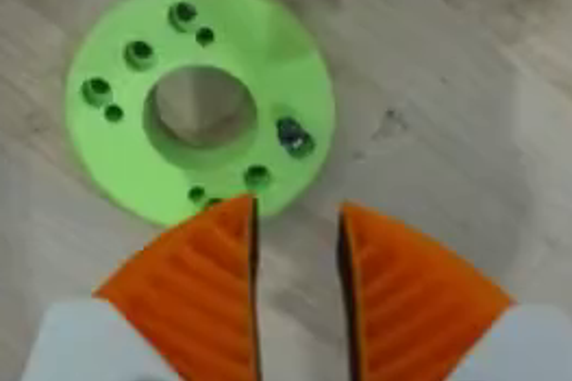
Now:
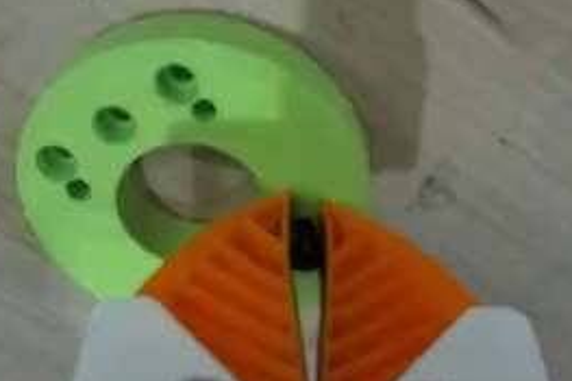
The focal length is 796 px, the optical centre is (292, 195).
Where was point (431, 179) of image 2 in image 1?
[391, 112]
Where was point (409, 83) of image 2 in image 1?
[376, 34]
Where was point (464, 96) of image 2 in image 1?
[415, 44]
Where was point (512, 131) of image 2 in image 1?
[449, 72]
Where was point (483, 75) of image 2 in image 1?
[429, 27]
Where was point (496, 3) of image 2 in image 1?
out of view
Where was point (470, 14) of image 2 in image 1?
out of view
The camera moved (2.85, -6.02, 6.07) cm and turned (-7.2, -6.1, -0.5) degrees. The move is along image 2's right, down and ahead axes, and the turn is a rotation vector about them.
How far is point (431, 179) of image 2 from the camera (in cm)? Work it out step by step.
In image 1: (391, 112)
Lens distortion: small
Corrected for the turn = (391, 112) rotated by (7.2, 6.1, 0.5) degrees = (483, 8)
Shift in y = 8 - 179 = -171 px
Pixels from centre = 8 - 195 = -187 px
Depth = (focal length * move down - pixels from centre * move ahead) / shift = (796 * (-6.02) - (-187) * 6.07) / (-171) = (-4791.92 - (-1135.09)) / (-171) = -3656.83 / (-171) = 21.4 cm
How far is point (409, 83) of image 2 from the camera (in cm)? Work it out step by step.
In image 1: (376, 34)
Lens distortion: small
Corrected for the turn = (376, 34) rotated by (7.2, 6.1, 0.5) degrees = (470, -76)
Shift in y = -76 - 83 = -159 px
Pixels from centre = -76 - 195 = -271 px
Depth = (focal length * move down - pixels from centre * move ahead) / shift = (796 * (-6.02) - (-271) * 6.07) / (-159) = (-4791.92 - (-1644.97)) / (-159) = -3146.95 / (-159) = 19.8 cm
